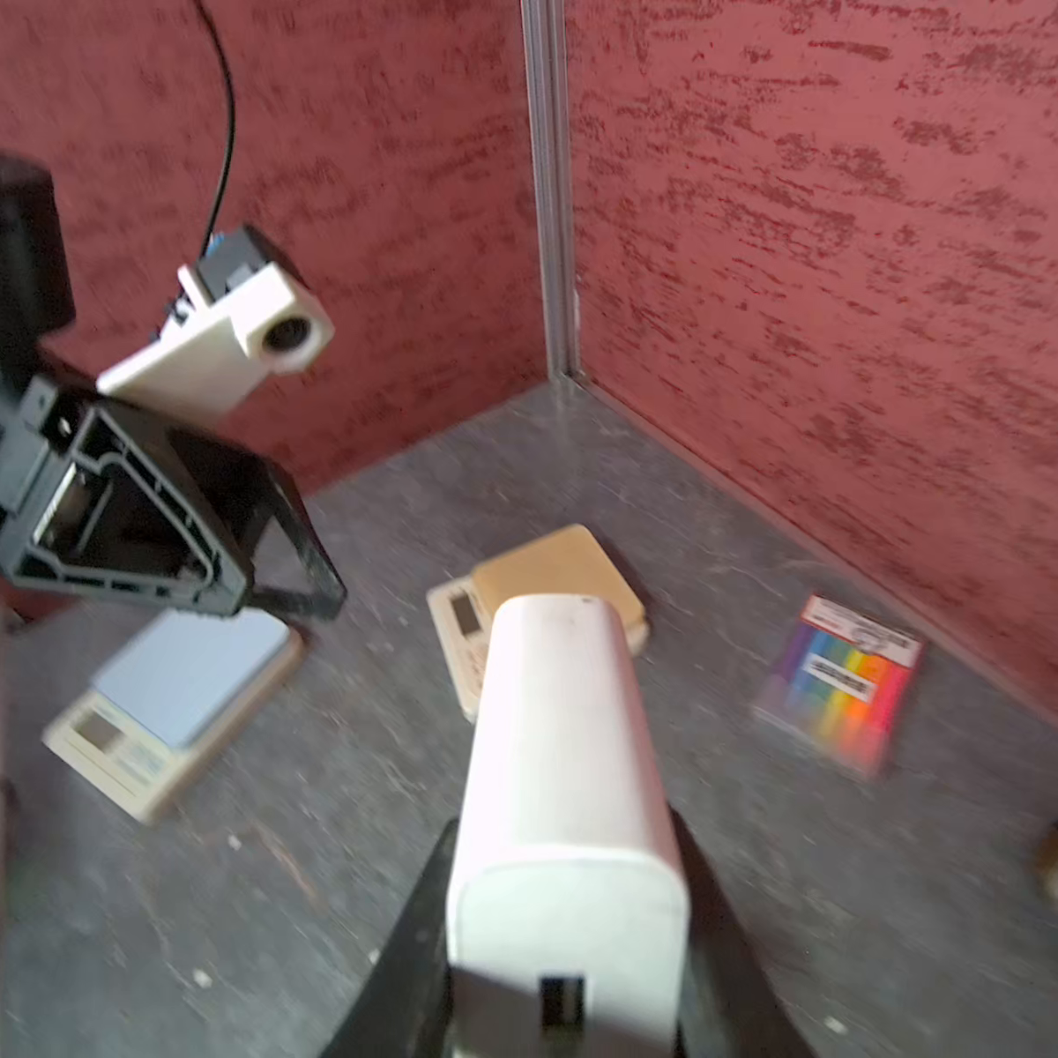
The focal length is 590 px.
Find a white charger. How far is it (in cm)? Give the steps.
Location: (569, 897)
Edges: (459, 826), (671, 826)
Size in the image = 671 - 459 = 212 px
True size ≈ 2.4 cm
Depth = focal length * true size / size in the image = 590 * 2.4 / 212 = 6.7 cm
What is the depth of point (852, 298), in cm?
48.5
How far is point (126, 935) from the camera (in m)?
0.407
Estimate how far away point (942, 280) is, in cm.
42.1
